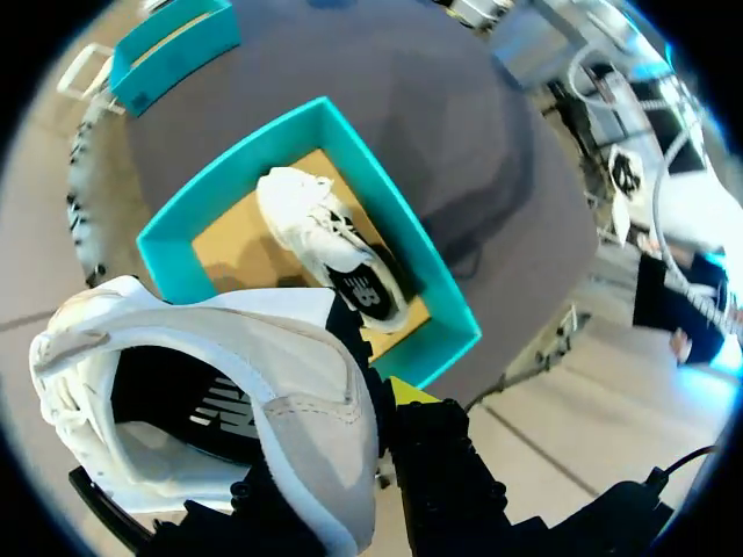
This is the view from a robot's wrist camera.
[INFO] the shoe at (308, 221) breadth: 8cm
